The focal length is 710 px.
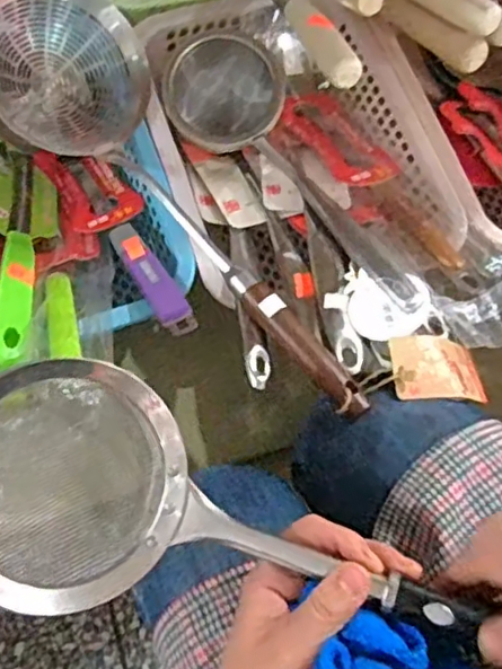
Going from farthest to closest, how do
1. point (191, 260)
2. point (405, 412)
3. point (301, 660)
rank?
point (191, 260)
point (405, 412)
point (301, 660)

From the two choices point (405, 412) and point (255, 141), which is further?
point (255, 141)

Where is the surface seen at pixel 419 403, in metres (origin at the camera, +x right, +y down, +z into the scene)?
(0.107, 0.043, 0.472)

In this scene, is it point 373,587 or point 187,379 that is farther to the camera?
point 187,379

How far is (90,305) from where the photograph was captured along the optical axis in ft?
1.680

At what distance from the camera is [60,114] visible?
57.7 cm

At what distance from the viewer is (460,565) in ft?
1.205

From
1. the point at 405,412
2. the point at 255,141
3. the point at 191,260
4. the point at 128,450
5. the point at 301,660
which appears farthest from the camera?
the point at 255,141

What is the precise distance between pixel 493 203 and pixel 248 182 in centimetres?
23.0

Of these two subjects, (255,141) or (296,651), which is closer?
(296,651)

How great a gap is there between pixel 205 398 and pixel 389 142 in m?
0.276

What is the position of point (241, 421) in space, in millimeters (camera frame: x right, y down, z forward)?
(-8, 70, 583)

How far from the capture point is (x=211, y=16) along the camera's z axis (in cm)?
64.1

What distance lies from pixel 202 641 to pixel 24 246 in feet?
0.982

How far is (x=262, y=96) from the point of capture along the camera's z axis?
2.006ft

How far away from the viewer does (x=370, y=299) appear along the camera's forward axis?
0.506m

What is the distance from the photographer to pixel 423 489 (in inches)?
17.59

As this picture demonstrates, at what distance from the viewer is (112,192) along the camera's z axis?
592mm

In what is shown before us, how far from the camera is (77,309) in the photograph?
0.510 metres

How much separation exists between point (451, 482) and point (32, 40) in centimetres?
46.4

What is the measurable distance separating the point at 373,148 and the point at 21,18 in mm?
316

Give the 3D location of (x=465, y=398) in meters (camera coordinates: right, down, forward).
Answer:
(0.142, 0.042, 0.492)

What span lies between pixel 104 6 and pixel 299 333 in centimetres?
32.1
